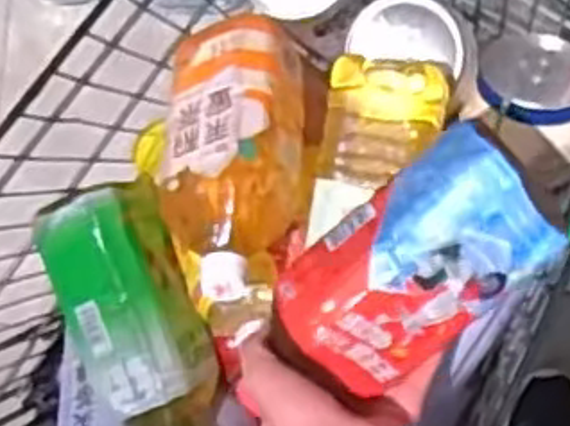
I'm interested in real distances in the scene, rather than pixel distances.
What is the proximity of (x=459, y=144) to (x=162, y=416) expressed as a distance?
321 millimetres

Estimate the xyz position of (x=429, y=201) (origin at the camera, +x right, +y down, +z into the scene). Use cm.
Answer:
(8.3, -0.7, 61.4)

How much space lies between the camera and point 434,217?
0.61 m

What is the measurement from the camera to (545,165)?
0.81m

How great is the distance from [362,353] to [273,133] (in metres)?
0.20

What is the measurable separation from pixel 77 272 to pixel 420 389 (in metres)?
0.28

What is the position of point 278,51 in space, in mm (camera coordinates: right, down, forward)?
(-4, -120, 813)

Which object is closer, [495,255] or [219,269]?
[495,255]

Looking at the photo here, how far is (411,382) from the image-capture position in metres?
0.67

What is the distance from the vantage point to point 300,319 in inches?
25.03

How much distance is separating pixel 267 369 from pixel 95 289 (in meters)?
0.20

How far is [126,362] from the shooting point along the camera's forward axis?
78.3 cm

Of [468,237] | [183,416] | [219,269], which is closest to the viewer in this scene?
[468,237]

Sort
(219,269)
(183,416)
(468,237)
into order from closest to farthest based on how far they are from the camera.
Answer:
(468,237)
(219,269)
(183,416)

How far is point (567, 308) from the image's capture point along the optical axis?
1.41m

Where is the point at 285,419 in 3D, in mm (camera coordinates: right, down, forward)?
(0, 119, 611)

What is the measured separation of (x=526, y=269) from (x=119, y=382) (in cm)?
31.8

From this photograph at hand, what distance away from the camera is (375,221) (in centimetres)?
63.7

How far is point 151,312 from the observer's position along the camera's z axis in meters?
0.79

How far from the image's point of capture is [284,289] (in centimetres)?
65.2

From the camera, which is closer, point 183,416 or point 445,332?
point 445,332

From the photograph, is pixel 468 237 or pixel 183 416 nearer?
pixel 468 237

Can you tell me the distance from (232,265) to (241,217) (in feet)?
0.30
